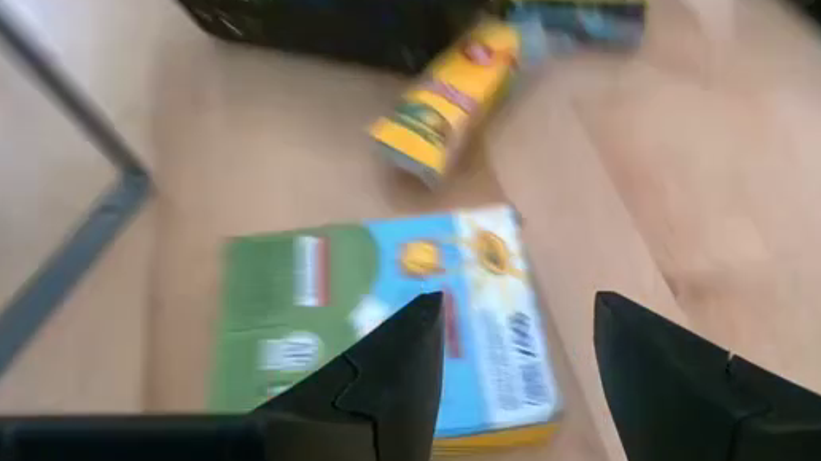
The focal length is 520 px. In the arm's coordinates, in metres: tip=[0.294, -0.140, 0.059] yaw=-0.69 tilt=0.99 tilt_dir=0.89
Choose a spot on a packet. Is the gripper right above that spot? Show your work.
Packet: at (498, 323)
Going straight down, the gripper lands at: (515, 390)
Gap right in the image ≈ -0.004 m
Gap up in the image ≈ 0.021 m
Image right, in the arm's axes = (cos(yaw), sin(yaw)) = (cos(-0.69), sin(-0.69)) = (0.771, -0.637)
Image up, in the arm's axes = (-sin(yaw), cos(yaw)) = (0.637, 0.771)
Move = gap right × image right + gap up × image up = -0.004 × (0.771, -0.637) + 0.021 × (0.637, 0.771) = (0.010, 0.019) m
Goal = tip + move = (0.294, -0.140) + (0.010, 0.019) = (0.304, -0.121) m
Length of the move = √(0.010² + 0.019²) = 0.021 m
Lined up (within 0.02 m)? 0.021 ≥ 0.02, so no
